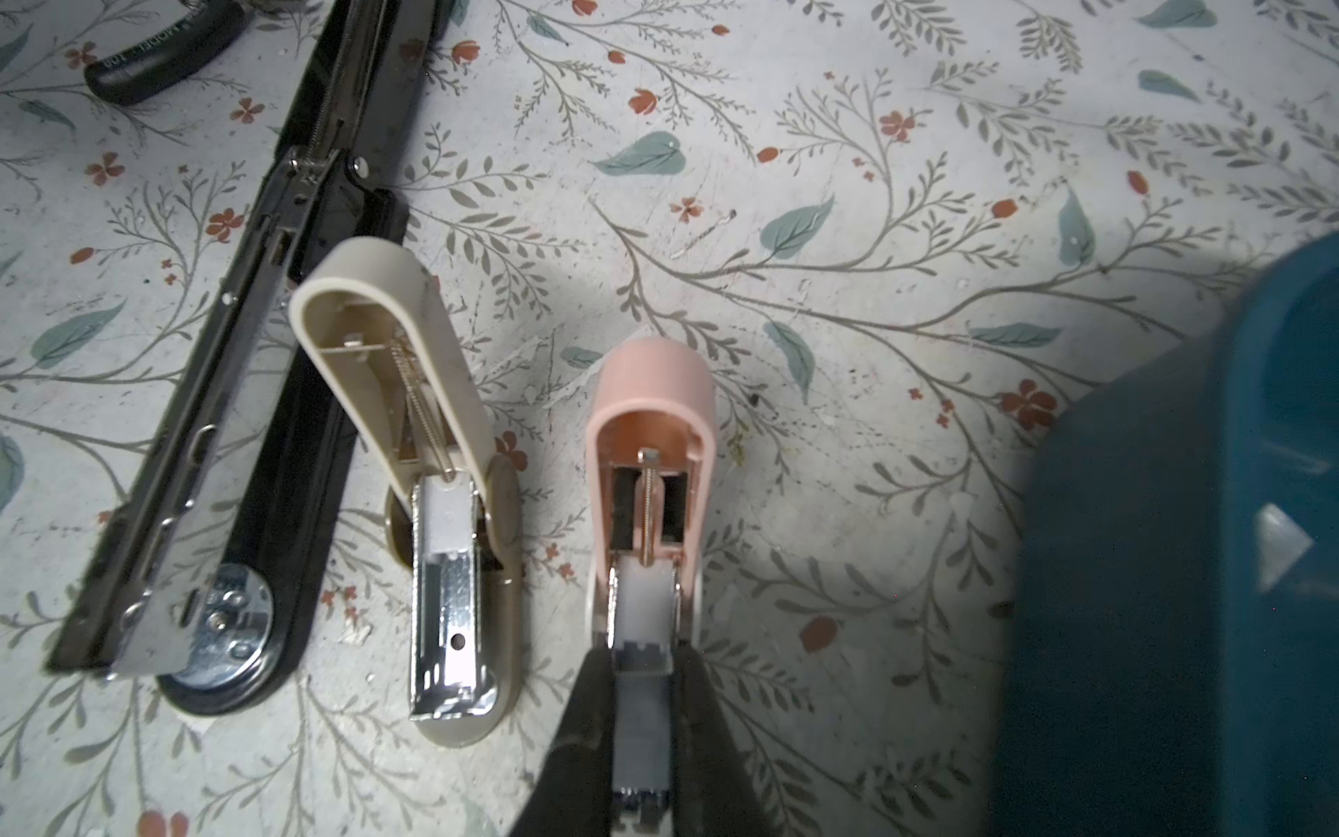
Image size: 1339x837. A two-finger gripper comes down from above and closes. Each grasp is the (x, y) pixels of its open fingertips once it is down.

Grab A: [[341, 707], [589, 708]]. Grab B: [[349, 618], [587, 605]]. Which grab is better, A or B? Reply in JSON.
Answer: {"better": "B", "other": "off_balance"}

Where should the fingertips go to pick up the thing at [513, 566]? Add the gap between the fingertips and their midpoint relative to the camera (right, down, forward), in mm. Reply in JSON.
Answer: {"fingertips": [[350, 539], [547, 522]], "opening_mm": 50, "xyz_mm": [-50, 30, 119]}

